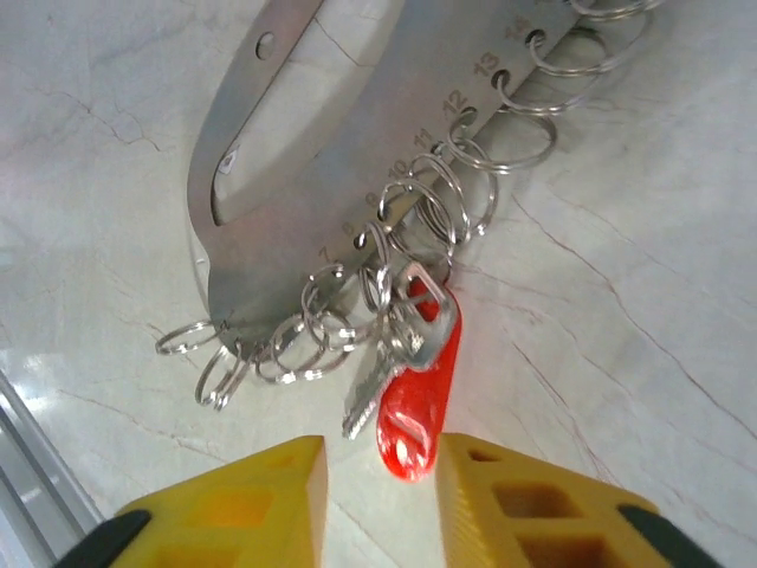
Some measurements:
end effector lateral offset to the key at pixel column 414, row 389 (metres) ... right 0.008
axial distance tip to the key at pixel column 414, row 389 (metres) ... 0.022
